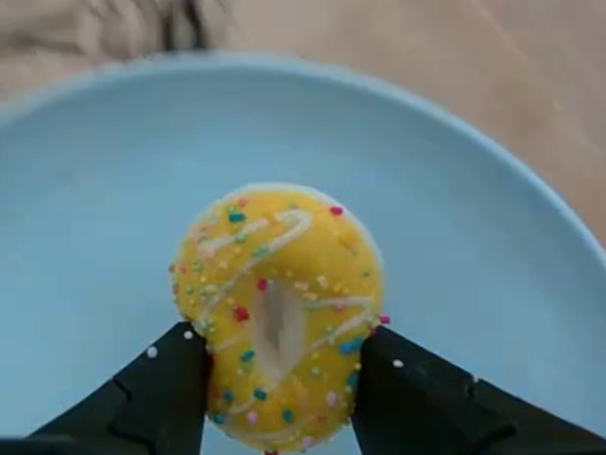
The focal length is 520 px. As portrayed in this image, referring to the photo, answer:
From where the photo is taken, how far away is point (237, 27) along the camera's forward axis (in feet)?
0.399

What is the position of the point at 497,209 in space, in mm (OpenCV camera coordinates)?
(37, -3, 107)

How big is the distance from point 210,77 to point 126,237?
38mm

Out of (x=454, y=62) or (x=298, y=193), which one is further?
(x=454, y=62)

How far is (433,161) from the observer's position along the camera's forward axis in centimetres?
10.7

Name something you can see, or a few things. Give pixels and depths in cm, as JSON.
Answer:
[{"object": "light blue plate", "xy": [18, 277], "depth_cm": 10.4}, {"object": "yellow donut", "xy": [279, 322], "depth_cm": 8.7}]

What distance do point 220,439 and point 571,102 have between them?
4.36 inches

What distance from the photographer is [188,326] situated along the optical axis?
94 millimetres

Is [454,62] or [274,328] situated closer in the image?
[274,328]

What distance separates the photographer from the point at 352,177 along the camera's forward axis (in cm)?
10.8

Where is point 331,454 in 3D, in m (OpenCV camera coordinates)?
(0.006, 0.048, 0.110)

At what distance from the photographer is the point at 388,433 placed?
84mm

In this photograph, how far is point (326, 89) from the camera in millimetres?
102

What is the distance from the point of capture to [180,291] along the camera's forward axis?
91 millimetres

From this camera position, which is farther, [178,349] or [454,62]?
[454,62]

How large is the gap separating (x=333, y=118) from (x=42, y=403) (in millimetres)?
87

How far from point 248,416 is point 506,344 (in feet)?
0.179

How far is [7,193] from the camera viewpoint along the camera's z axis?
97 mm
